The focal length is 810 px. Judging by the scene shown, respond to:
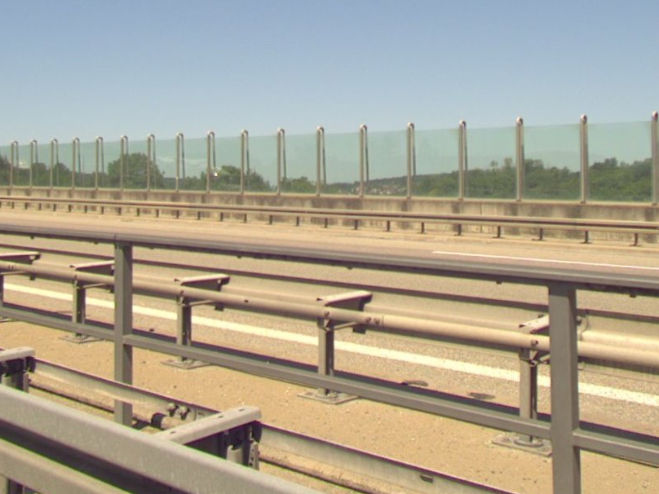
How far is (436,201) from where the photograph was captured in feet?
88.2

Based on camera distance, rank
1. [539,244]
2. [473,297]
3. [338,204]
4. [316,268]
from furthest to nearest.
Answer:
[338,204] > [539,244] > [316,268] > [473,297]

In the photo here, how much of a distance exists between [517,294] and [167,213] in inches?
1010

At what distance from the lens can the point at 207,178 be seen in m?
33.6

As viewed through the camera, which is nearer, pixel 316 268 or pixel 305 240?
pixel 316 268

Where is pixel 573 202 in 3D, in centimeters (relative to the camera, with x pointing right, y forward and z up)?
(709, 2408, 129)

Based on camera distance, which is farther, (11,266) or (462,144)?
(462,144)

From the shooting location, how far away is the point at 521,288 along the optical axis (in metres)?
12.5

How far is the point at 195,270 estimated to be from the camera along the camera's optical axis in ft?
46.9

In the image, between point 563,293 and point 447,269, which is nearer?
point 563,293

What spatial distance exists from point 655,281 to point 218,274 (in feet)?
24.3

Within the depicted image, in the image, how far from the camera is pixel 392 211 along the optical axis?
2791cm

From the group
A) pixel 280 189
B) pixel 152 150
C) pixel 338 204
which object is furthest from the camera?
pixel 152 150

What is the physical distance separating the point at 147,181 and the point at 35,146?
10188 millimetres

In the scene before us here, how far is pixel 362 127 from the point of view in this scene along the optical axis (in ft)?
93.9

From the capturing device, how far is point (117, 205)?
35577mm

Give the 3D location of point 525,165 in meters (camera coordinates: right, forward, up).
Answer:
(6.02, 25.24, 2.47)

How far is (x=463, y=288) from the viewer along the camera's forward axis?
1262 centimetres

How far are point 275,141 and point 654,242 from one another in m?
14.5

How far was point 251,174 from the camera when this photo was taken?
3224 cm

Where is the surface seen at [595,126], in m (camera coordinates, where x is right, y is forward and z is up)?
(7.65, 23.57, 3.39)

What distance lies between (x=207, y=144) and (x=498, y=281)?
2195 centimetres

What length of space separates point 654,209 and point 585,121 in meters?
3.09
